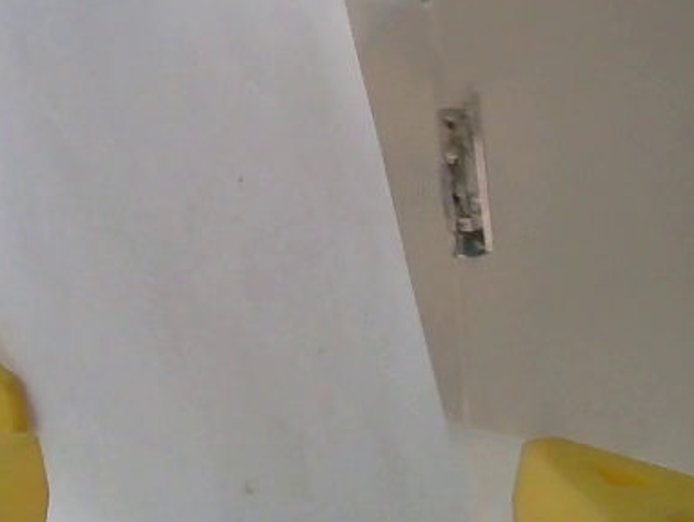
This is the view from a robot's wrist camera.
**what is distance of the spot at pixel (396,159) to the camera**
I'd estimate 57.6 cm.

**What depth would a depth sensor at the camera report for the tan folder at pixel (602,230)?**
33.9 cm or so.

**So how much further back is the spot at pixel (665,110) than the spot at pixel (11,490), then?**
Approximately 21.5 cm.

